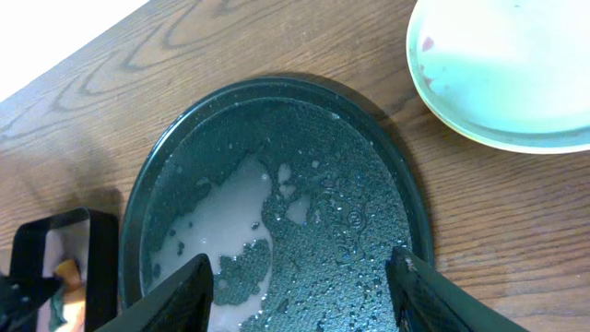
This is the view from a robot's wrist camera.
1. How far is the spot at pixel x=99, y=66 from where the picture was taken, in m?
0.516 m
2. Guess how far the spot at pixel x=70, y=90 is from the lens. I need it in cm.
54.2 cm
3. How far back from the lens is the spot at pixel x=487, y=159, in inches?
9.4 in
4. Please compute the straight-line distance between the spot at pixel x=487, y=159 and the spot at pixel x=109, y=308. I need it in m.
0.448 m
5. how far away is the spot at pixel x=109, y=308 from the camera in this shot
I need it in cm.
37.1 cm
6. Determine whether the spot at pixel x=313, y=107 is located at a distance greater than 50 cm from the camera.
no
